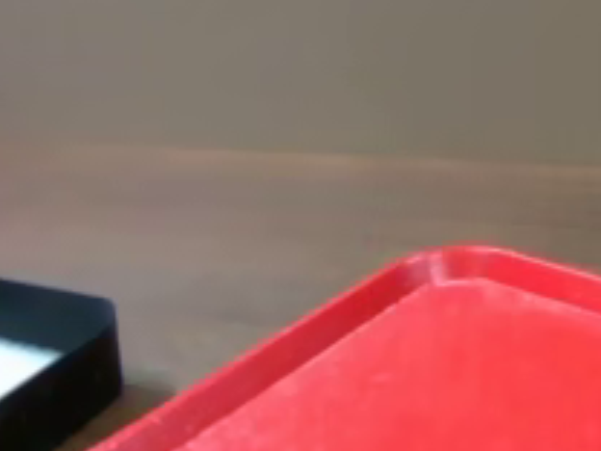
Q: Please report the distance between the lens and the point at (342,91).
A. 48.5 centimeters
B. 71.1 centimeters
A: B
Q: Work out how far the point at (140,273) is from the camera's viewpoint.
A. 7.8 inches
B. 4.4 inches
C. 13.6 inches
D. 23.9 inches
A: D
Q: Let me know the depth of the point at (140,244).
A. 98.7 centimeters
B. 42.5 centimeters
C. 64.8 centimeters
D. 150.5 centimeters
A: C
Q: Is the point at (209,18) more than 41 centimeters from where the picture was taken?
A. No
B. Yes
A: B
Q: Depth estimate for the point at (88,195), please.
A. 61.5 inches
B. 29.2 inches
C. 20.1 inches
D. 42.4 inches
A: B
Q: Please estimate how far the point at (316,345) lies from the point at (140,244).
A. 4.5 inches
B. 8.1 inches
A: B
